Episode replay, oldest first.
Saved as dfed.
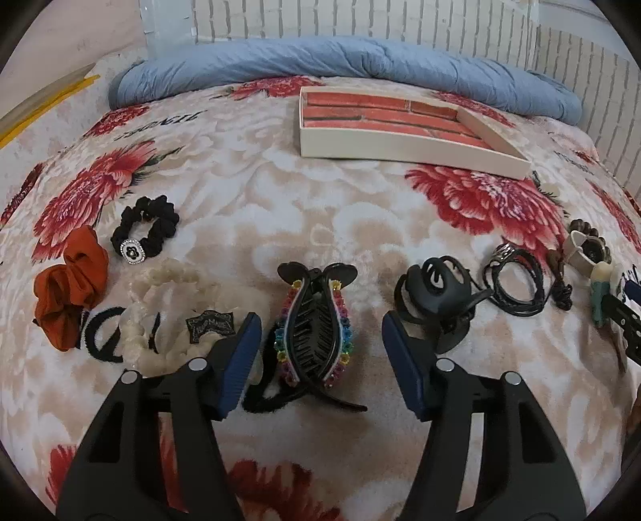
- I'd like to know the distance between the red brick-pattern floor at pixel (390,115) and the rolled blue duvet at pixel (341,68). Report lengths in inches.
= 16.3
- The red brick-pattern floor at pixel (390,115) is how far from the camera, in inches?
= 14.7
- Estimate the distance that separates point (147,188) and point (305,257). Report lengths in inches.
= 8.2
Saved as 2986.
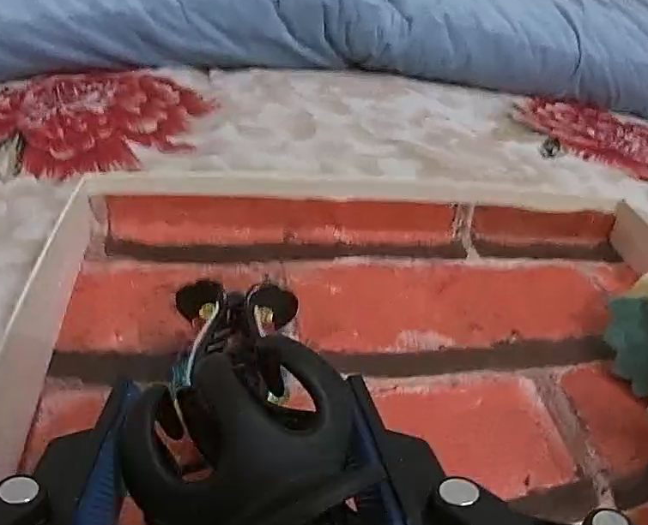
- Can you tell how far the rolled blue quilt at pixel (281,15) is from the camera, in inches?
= 21.3
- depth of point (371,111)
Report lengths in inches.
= 19.0
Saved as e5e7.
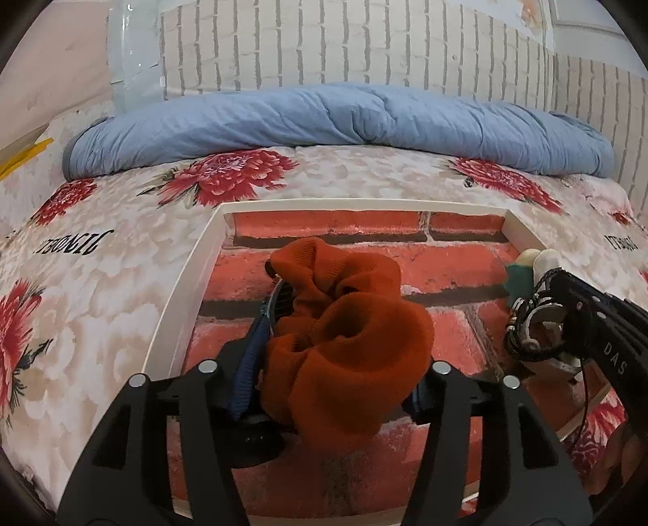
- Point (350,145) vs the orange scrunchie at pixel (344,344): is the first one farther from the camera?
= Yes
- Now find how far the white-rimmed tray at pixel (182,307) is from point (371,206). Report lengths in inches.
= 7.5
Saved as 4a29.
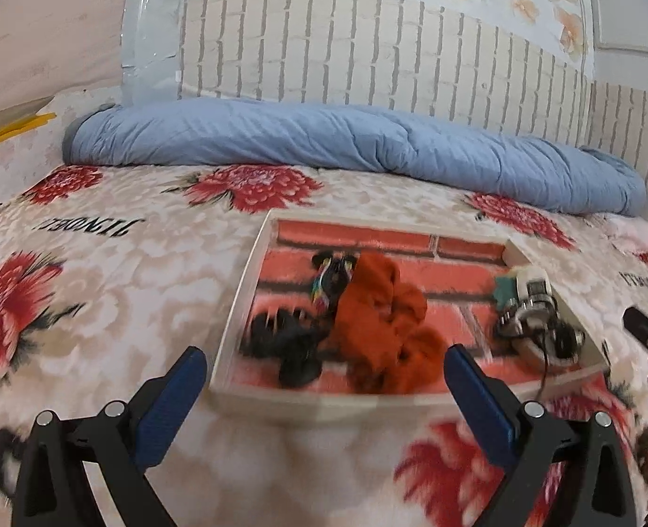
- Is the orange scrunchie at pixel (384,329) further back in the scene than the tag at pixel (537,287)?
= No
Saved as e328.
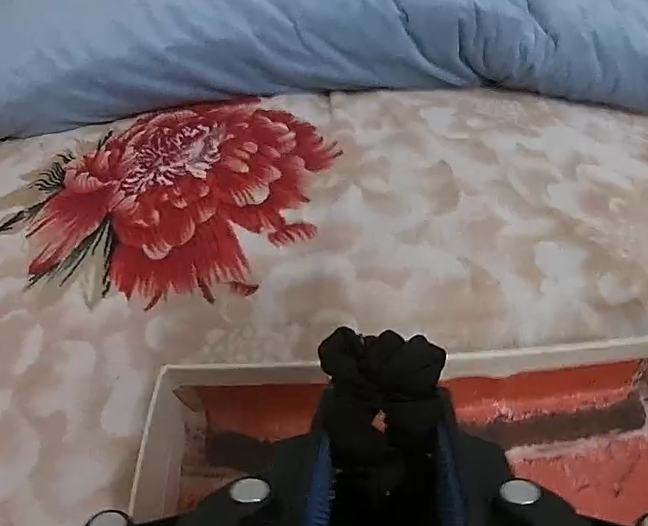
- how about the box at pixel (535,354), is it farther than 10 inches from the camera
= No
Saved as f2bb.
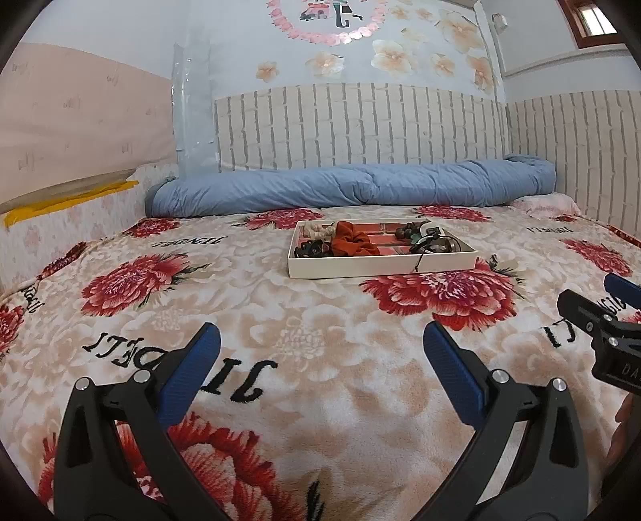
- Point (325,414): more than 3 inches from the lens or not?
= Yes
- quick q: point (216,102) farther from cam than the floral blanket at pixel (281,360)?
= Yes
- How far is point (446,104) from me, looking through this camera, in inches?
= 44.6
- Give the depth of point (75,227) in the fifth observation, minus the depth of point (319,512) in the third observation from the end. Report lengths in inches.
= 8.1
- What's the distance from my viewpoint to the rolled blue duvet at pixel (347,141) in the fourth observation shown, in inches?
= 24.4
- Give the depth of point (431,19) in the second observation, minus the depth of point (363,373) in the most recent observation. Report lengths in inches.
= 14.0
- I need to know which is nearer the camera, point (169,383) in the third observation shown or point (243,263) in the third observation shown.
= point (169,383) in the third observation shown
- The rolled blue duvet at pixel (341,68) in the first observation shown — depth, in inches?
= 24.0
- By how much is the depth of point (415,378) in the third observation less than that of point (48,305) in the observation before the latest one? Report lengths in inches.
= 7.4
